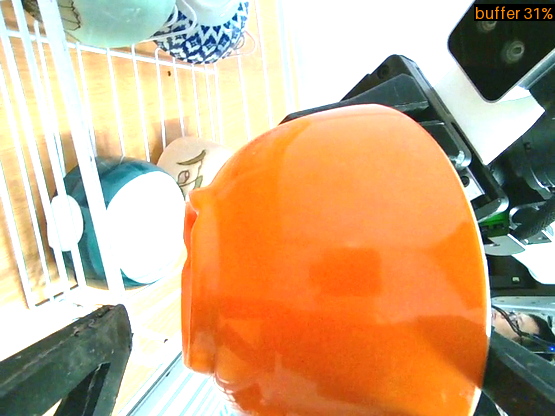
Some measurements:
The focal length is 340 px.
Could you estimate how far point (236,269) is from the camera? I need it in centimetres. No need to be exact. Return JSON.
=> {"estimate_cm": 8}
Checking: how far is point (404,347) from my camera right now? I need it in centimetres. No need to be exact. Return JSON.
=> {"estimate_cm": 7}
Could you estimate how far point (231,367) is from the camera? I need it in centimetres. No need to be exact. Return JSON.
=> {"estimate_cm": 8}
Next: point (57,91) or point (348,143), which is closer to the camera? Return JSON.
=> {"estimate": "point (348,143)"}
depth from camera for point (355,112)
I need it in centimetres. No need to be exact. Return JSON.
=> {"estimate_cm": 9}
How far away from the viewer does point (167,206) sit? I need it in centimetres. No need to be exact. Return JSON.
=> {"estimate_cm": 28}
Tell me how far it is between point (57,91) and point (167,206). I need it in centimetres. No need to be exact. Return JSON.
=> {"estimate_cm": 12}
